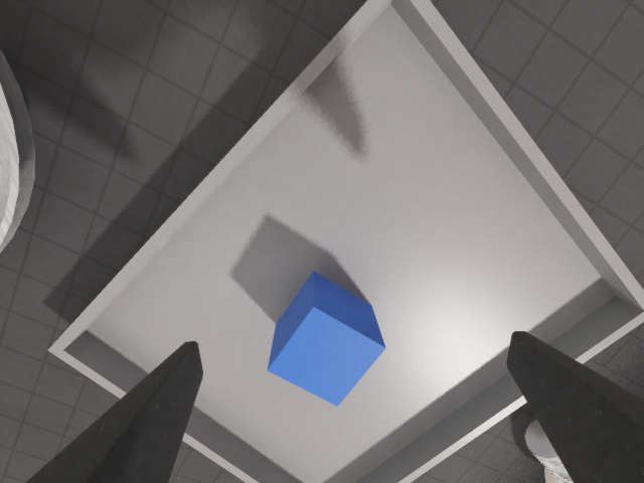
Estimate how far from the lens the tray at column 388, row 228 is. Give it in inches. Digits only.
7.1
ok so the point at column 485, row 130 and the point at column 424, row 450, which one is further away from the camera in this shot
point at column 424, row 450
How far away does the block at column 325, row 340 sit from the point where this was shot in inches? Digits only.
6.1
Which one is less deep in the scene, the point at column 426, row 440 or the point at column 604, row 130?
point at column 604, row 130
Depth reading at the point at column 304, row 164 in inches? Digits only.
6.7
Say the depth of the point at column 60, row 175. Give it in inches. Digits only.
6.7
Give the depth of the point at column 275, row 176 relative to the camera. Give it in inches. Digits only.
6.7
